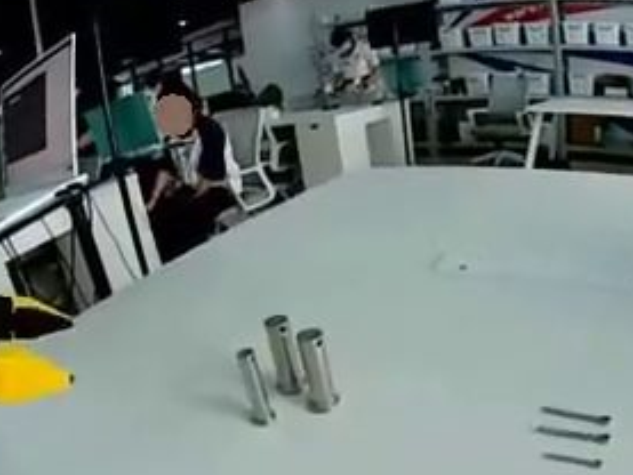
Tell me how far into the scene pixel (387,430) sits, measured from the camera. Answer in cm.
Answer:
33 cm
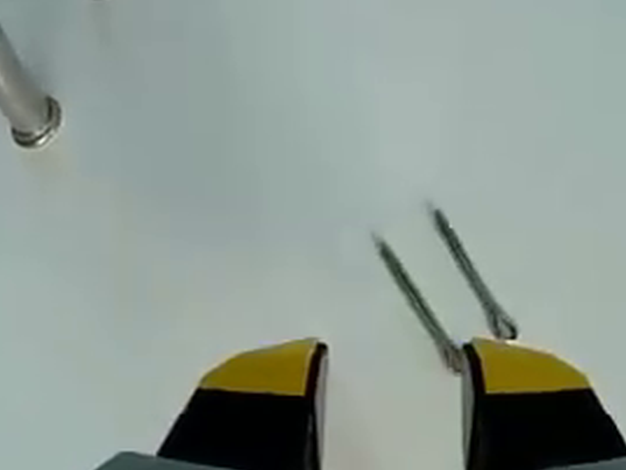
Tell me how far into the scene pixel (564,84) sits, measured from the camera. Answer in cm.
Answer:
19 cm
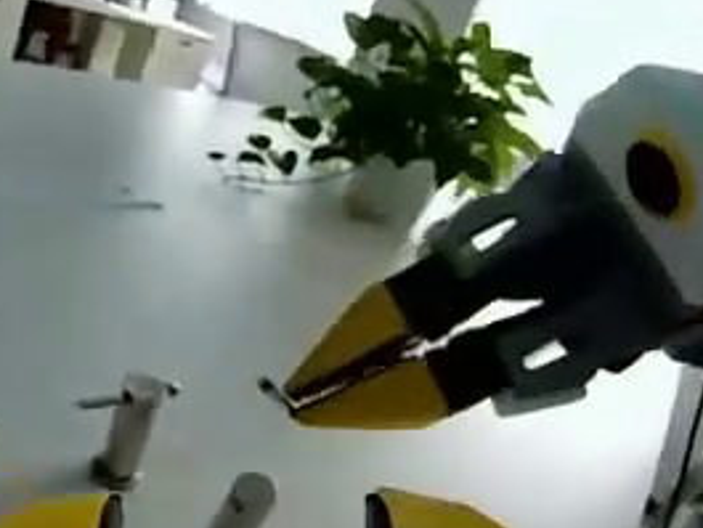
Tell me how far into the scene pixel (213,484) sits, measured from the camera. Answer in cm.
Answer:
29 cm
